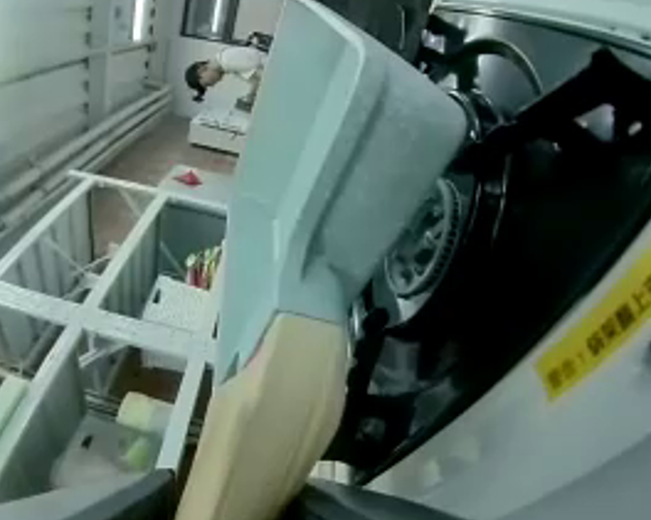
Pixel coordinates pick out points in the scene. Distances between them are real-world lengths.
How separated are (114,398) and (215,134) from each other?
9.994ft

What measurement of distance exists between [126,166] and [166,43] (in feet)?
7.545

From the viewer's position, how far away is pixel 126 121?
3.260 meters

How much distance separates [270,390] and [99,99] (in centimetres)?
398.4

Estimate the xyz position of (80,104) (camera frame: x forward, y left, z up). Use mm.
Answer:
(2922, 2236, 1548)

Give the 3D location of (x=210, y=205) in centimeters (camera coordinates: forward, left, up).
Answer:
(188.1, 58.8, 29.1)

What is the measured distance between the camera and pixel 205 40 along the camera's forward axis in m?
4.350

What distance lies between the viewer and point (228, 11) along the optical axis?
431.4 cm

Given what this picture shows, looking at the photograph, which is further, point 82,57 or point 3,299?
point 82,57

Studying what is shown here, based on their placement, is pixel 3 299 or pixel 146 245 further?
pixel 146 245

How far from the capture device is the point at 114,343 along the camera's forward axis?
3.540 feet

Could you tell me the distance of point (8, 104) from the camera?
192.2cm

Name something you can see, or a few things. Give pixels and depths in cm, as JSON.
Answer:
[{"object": "wooden handle", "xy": [240, 486], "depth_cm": 7.8}]

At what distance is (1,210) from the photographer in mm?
1795

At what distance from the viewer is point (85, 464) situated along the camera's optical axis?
73.6cm

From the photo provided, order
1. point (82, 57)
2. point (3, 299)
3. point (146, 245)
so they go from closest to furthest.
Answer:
point (3, 299) < point (146, 245) < point (82, 57)

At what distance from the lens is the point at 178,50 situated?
14.178 ft

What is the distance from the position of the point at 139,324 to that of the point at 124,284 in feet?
1.291
